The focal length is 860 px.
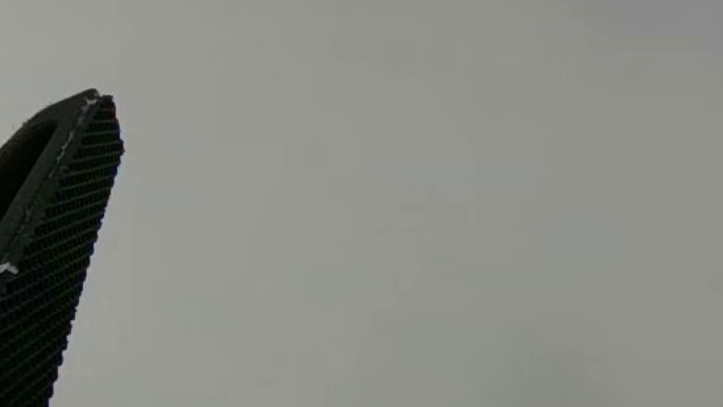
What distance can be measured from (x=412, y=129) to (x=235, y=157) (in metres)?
0.07

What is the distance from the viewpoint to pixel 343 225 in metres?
0.30

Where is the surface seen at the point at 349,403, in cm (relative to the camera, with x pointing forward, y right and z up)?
(25.0, -0.3, -5.7)

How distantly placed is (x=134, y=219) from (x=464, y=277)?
11.5cm

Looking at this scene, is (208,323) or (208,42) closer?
(208,323)

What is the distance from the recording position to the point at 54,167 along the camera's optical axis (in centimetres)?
10.5

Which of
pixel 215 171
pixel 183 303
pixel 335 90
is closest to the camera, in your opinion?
pixel 183 303

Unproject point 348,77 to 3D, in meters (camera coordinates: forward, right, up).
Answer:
(0.368, -0.006, 0.055)

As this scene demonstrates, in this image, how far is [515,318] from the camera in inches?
10.85

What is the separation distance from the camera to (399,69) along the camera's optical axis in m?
0.37

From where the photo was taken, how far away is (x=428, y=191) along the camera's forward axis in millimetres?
317

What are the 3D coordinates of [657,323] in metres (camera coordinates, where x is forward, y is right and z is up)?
(0.276, 0.095, -0.038)

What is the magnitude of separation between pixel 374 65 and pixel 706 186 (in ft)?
0.48

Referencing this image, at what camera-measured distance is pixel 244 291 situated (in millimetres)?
279

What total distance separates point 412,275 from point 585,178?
0.09 metres

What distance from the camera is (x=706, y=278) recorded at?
11.47 inches

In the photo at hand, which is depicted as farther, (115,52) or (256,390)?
(115,52)

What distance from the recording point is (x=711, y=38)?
1.331ft

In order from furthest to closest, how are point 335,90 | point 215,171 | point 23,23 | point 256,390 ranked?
point 23,23 > point 335,90 > point 215,171 > point 256,390

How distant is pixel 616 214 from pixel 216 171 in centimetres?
14.8

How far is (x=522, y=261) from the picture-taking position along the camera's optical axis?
29.4cm

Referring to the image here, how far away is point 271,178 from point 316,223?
29mm
